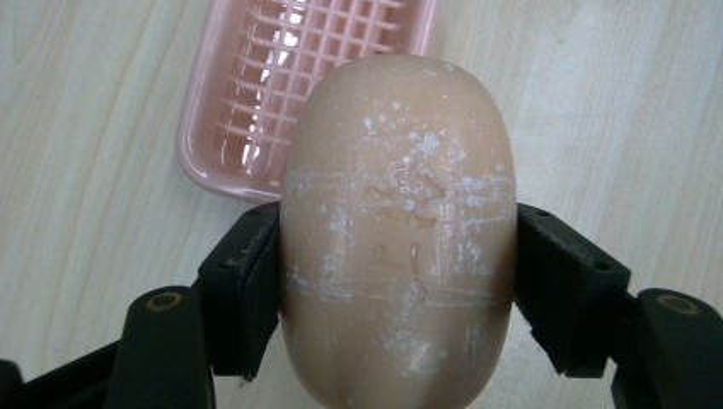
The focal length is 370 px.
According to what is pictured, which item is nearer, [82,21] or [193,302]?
[193,302]

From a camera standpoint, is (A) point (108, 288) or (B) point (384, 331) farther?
(A) point (108, 288)

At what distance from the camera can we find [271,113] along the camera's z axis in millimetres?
163

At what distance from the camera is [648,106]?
6.64 inches

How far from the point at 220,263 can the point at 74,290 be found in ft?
0.51

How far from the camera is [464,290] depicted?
2.97 inches

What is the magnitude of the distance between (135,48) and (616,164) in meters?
0.23

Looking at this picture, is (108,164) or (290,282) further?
(108,164)

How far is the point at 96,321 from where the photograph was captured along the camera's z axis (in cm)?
17.3

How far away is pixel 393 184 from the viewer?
74 mm

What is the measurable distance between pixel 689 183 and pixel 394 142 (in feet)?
0.56

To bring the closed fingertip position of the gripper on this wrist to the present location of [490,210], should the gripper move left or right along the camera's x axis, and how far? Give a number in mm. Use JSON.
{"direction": "right", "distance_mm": 17}

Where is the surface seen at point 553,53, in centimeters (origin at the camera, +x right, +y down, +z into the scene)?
(8.8, -7.0, 17.0)

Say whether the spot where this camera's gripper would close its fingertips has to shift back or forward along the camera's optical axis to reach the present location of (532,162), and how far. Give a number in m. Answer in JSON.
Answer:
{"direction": "forward", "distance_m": 0.056}

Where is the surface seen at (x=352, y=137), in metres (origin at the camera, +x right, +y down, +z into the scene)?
(-0.002, -0.014, 0.076)

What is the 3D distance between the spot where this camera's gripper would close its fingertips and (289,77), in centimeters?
9.1

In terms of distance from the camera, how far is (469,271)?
0.08m

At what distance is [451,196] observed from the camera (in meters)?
0.07

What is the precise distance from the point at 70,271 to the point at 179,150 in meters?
0.09

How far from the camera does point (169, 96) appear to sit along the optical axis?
0.17 metres

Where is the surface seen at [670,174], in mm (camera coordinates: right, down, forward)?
(142, -14, 168)

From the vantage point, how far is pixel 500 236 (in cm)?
8.0

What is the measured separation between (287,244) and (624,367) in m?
0.07

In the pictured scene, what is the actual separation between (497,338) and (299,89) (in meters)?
0.13

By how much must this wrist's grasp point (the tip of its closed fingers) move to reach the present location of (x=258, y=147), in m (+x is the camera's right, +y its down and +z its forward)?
(-0.055, -0.033, 0.048)
